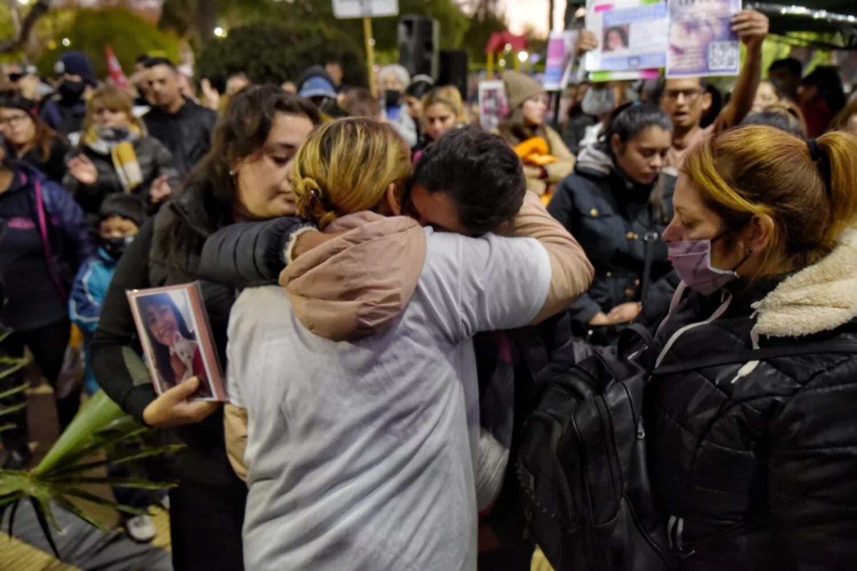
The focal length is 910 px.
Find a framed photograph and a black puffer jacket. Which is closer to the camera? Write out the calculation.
Framed photograph: pixel (177, 339), depth ≈ 184.0 cm
Black puffer jacket: pixel (121, 329), depth ≈ 202.4 cm
Comparison: 184.0 < 202.4
Closer to the camera: framed photograph
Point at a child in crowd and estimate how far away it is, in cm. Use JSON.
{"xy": [89, 315], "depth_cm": 296.2}
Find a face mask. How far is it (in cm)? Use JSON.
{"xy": [699, 266], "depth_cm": 161.6}
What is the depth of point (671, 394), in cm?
159.1
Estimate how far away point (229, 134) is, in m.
1.90
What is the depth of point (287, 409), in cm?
158.1
